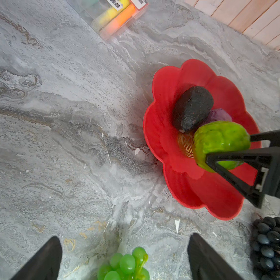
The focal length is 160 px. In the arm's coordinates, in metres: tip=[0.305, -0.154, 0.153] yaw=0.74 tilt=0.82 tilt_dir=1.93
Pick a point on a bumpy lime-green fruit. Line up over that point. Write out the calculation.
Bumpy lime-green fruit: at (221, 144)
Going straight down, the gripper lands at: (86, 217)
Offset right in the picture ≈ 0.150 m
Offset up in the picture ≈ 0.084 m
Picture right, in the arm's axes = (cos(yaw), sin(yaw)) = (cos(0.74), sin(0.74)) = (0.738, 0.674)
Picture up, in the arm's axes = (-sin(yaw), cos(yaw)) = (-0.674, 0.738)
Move = offset right × picture right + offset up × picture up = 0.150 × (0.738, 0.674) + 0.084 × (-0.674, 0.738) = (0.054, 0.163) m
New position = tip + move = (0.305, -0.154) + (0.054, 0.163) = (0.359, 0.009) m
Length of the move = √(0.054² + 0.163²) = 0.172 m
Lined up before the move (within 0.02 m)? 0.172 ≥ 0.02, so no
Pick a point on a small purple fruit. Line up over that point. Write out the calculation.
Small purple fruit: at (220, 116)
Going straight down, the gripper lands at: (86, 217)
Offset right in the picture ≈ 0.208 m
Offset up in the picture ≈ 0.149 m
Picture right, in the arm's axes = (cos(yaw), sin(yaw)) = (cos(0.74), sin(0.74)) = (0.738, 0.674)
Picture up, in the arm's axes = (-sin(yaw), cos(yaw)) = (-0.674, 0.738)
Move = offset right × picture right + offset up × picture up = 0.208 × (0.738, 0.674) + 0.149 × (-0.674, 0.738) = (0.053, 0.250) m
New position = tip + move = (0.305, -0.154) + (0.053, 0.250) = (0.358, 0.096) m
Length of the move = √(0.053² + 0.250²) = 0.256 m
Lined up before the move (within 0.02 m)? 0.256 ≥ 0.02, so no
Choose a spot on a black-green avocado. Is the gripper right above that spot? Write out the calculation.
Black-green avocado: at (192, 107)
Going straight down, the gripper lands at: (86, 217)
Offset right in the picture ≈ 0.149 m
Offset up in the picture ≈ 0.153 m
Picture right, in the arm's axes = (cos(yaw), sin(yaw)) = (cos(0.74), sin(0.74)) = (0.738, 0.674)
Picture up, in the arm's axes = (-sin(yaw), cos(yaw)) = (-0.674, 0.738)
Move = offset right × picture right + offset up × picture up = 0.149 × (0.738, 0.674) + 0.153 × (-0.674, 0.738) = (0.007, 0.213) m
New position = tip + move = (0.305, -0.154) + (0.007, 0.213) = (0.312, 0.059) m
Length of the move = √(0.007² + 0.213²) = 0.213 m
Lined up (within 0.02 m)? 0.213 ≥ 0.02, so no
